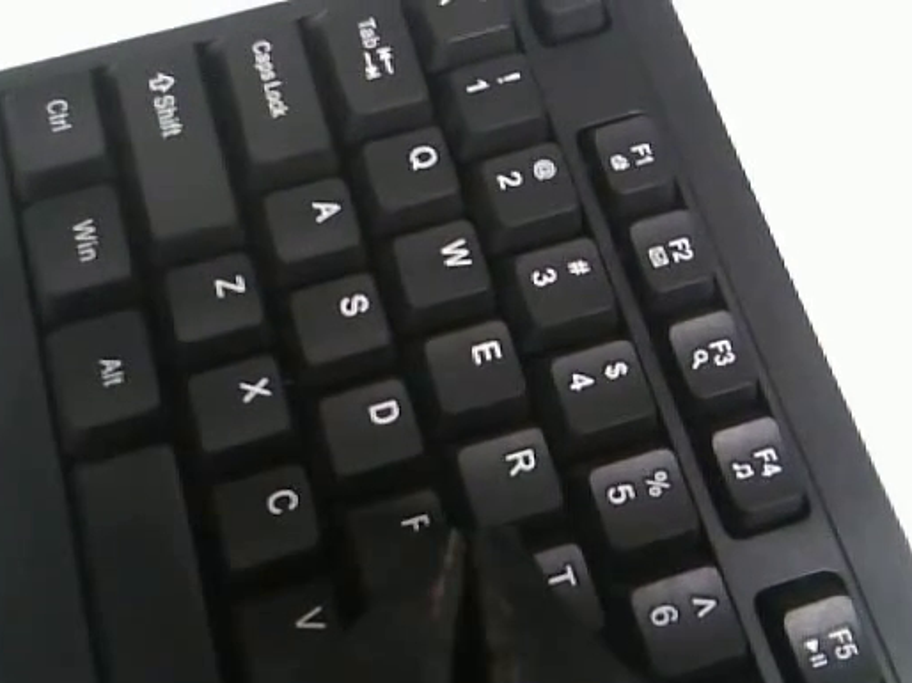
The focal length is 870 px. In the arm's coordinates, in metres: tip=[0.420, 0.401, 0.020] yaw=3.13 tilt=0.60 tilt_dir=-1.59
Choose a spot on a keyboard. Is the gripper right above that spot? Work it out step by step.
Keyboard: at (141, 568)
Spot straight below the gripper: (464, 633)
Error right in the picture ≈ -0.050 m
Error up in the picture ≈ 0.009 m
Picture right, in the arm's axes = (cos(yaw), sin(yaw)) = (cos(3.13), sin(3.13)) = (-1.000, 0.012)
Picture up, in the arm's axes = (-sin(yaw), cos(yaw)) = (-0.012, -1.000)
Move = error right × picture right + error up × picture up = -0.050 × (-1.000, 0.012) + 0.009 × (-0.012, -1.000) = (0.050, -0.010) m
New position = tip + move = (0.420, 0.401) + (0.050, -0.010) = (0.470, 0.391) m
Length of the move = √(0.050² + (-0.010)²) = 0.051 m
Lined up (within 0.02 m)? 0.051 ≥ 0.02, so no
